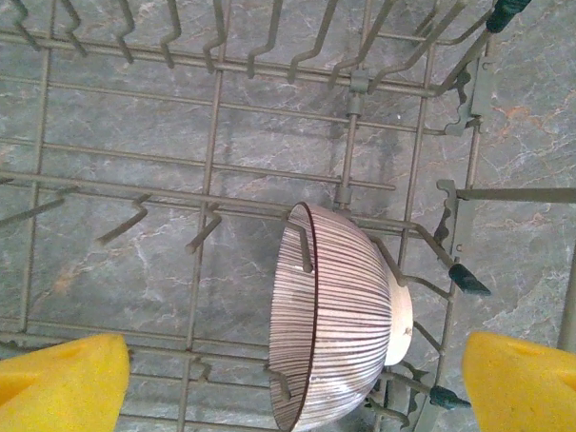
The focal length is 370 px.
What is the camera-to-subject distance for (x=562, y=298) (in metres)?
0.287

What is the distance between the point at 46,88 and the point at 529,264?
0.375m

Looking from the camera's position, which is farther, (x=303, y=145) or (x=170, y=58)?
(x=303, y=145)

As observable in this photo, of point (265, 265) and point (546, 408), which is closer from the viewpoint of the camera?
point (546, 408)

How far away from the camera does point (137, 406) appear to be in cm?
28.3

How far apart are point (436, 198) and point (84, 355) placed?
258 millimetres

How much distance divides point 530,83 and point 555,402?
288 mm

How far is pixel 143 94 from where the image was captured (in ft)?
0.887

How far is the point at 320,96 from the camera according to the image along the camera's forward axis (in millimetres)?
274

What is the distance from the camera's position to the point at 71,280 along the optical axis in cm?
27.7

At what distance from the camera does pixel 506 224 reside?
11.11 inches

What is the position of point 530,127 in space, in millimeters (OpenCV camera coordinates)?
(186, -68, 279)

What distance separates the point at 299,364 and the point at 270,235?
0.341 ft

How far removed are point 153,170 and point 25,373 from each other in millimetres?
218

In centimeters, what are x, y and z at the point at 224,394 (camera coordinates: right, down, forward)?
(-4.9, 13.6, 28.5)

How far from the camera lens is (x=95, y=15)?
26.7 centimetres

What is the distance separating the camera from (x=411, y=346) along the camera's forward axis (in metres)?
0.285

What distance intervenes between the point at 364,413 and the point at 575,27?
33.7 centimetres

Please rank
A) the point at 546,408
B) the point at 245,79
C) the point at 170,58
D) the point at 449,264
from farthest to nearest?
the point at 245,79, the point at 170,58, the point at 449,264, the point at 546,408

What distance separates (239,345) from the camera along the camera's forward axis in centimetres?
28.1

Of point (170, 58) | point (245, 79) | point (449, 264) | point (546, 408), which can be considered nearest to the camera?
point (546, 408)

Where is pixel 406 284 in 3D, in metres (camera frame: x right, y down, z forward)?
(0.060, 0.035, 0.189)
